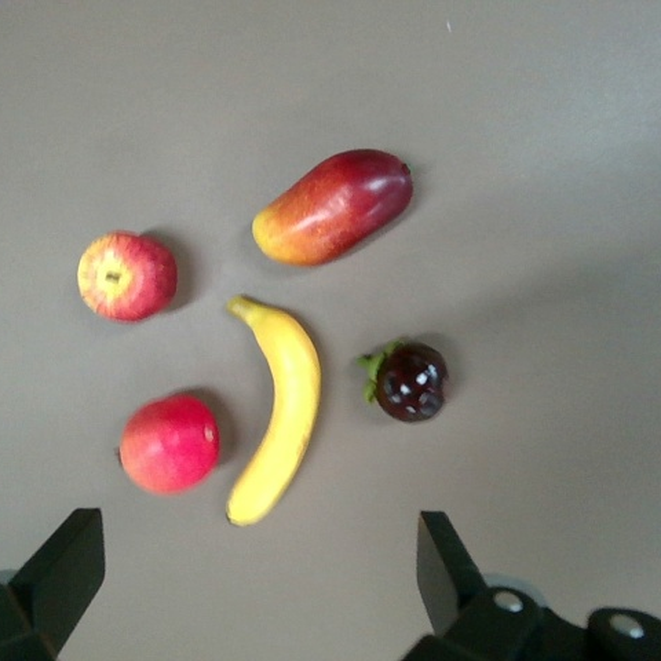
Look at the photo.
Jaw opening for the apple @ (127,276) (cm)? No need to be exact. 7
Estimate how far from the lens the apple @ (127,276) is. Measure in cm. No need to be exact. 39
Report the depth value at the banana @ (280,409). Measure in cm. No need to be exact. 42
